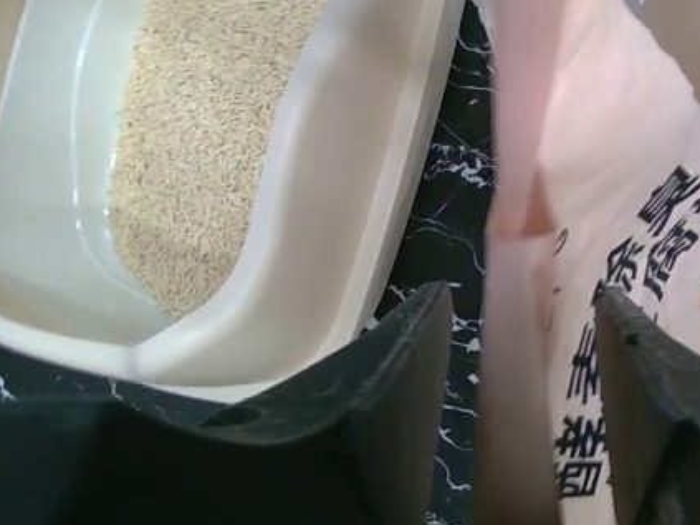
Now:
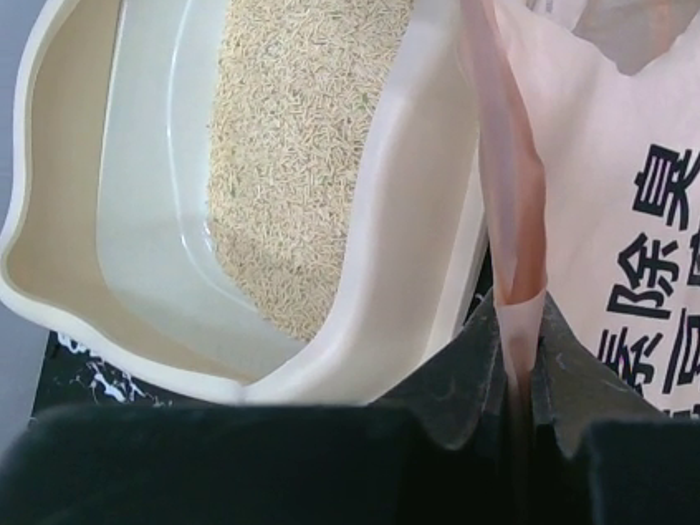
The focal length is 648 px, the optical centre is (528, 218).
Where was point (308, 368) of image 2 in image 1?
[205, 325]
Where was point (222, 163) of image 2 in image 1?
[130, 150]
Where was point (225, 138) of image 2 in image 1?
[136, 124]
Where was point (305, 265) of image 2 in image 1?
[212, 253]
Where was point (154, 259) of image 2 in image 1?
[44, 245]
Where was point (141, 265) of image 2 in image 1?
[28, 250]
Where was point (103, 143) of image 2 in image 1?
out of view
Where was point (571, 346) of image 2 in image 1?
on the gripper
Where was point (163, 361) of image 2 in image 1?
[43, 330]
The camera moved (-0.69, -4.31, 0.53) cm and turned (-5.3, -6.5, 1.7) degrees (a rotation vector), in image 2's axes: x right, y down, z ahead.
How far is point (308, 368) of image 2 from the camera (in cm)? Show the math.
Same point in image 1: (205, 325)
Lens distortion: small
Corrected for the turn = (205, 325) rotated by (5.3, 6.5, -1.7) degrees = (297, 268)
Parallax in y = 268 - 368 = -100 px
Pixels from centre = 268 - 218 = 50 px
Depth = (focal length * move down - pixels from centre * move ahead) / parallax = (648 * (-4.31) - 50 * 0.53) / (-100) = (-2792.88 - 26.5) / (-100) = -2819.38 / (-100) = 28.2 cm
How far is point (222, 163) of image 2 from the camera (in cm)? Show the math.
Same point in image 1: (130, 150)
Lens distortion: small
Corrected for the turn = (130, 150) rotated by (5.3, 6.5, -1.7) degrees = (218, 105)
Parallax in y = 105 - 163 = -58 px
Pixels from centre = 105 - 218 = -113 px
Depth = (focal length * move down - pixels from centre * move ahead) / parallax = (648 * (-4.31) - (-113) * 0.53) / (-58) = (-2792.88 - (-59.89)) / (-58) = -2732.99 / (-58) = 47.1 cm
